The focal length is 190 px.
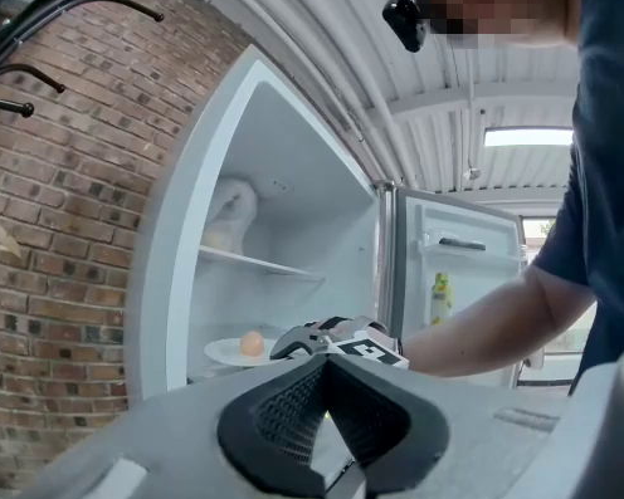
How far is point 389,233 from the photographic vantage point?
0.485 m

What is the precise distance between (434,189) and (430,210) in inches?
125.22

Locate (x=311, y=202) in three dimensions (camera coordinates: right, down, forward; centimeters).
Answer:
(-0.3, -14.2, 57.2)

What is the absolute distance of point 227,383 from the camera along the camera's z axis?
71mm

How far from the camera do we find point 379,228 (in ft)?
1.670

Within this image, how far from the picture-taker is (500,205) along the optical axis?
90.84 inches

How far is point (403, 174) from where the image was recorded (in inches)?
86.04

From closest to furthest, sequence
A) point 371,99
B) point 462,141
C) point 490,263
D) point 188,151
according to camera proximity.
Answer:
1. point 188,151
2. point 490,263
3. point 371,99
4. point 462,141

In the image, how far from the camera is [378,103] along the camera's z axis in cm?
127.2

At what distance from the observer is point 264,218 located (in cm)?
70.8

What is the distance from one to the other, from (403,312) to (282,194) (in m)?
0.449

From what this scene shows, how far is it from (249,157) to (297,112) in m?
0.154

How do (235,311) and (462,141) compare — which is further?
(462,141)

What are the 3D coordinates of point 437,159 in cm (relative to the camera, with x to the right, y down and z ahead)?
(169.4, -129.7, 218.0)

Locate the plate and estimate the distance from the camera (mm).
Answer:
(235, 351), 300 mm

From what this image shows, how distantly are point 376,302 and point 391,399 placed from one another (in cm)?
43.6

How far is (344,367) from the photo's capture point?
8.4cm

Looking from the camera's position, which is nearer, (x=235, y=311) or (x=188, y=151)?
(x=188, y=151)
